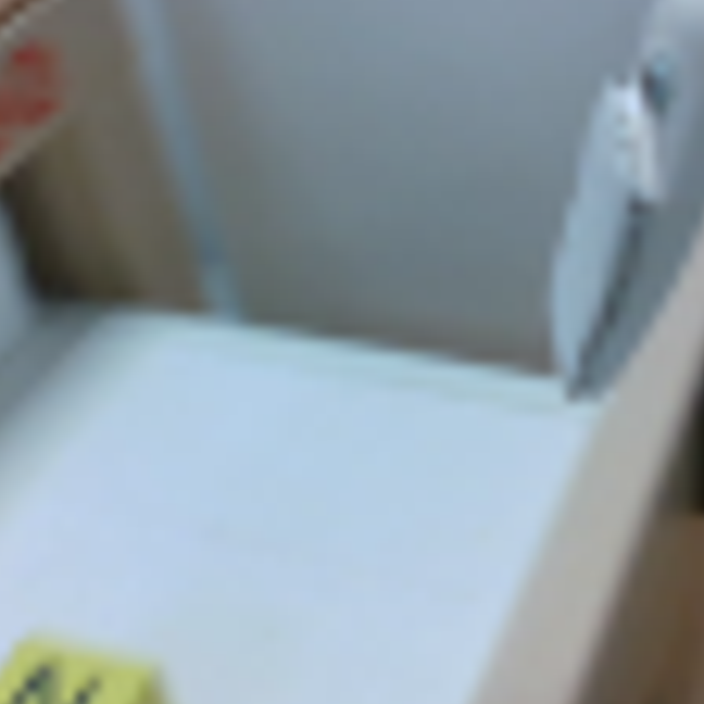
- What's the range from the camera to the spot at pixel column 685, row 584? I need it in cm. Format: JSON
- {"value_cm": 28.8}
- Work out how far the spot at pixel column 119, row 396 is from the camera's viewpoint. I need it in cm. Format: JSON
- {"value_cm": 40.3}
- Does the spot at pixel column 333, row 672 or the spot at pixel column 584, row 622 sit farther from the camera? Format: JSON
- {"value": "spot at pixel column 333, row 672"}
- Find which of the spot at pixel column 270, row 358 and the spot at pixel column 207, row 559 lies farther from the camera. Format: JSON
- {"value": "spot at pixel column 270, row 358"}
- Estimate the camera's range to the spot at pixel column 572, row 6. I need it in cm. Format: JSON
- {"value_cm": 37.6}
